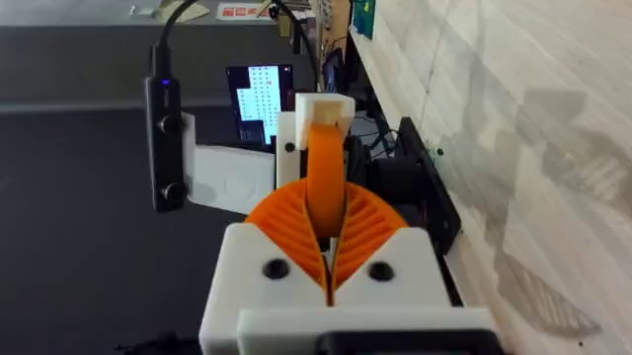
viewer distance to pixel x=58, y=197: 2.44 m.
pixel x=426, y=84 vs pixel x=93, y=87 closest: Pixel x=426, y=84.
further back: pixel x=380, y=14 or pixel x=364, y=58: Pixel x=364, y=58.
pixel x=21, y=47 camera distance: 3.13 m.
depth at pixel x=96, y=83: 3.40 m.
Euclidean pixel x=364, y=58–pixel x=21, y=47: 3.68 m.
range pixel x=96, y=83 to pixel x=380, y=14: 3.58 m.
